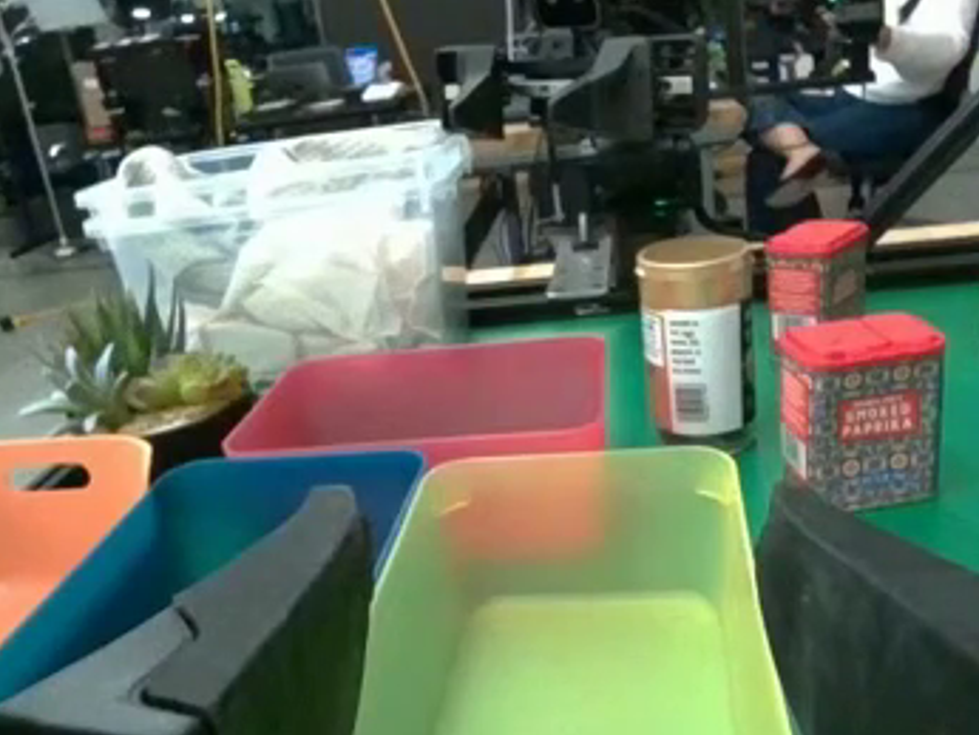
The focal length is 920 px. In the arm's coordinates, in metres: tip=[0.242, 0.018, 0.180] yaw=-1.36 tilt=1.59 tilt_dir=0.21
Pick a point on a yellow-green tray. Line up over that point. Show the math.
Yellow-green tray: pixel (583, 665)
Where the gripper would land: below the image
Error right in the image ≈ 0.007 m
Error up in the image ≈ 0.239 m
Image right, in the arm's axes = (cos(yaw), sin(yaw)) = (cos(-1.36), sin(-1.36)) = (0.209, -0.978)
Image up, in the arm's axes = (-sin(yaw), cos(yaw)) = (0.978, 0.209)
Move = error right × image right + error up × image up = 0.007 × (0.209, -0.978) + 0.239 × (0.978, 0.209) = (0.235, 0.043) m
Target = tip + move = (0.242, 0.018) + (0.235, 0.043) = (0.477, 0.061) m
Distance to move = √(0.235² + 0.043²) = 0.239 m
Lined up already (within 0.02 m)? 0.239 ≥ 0.02, so no
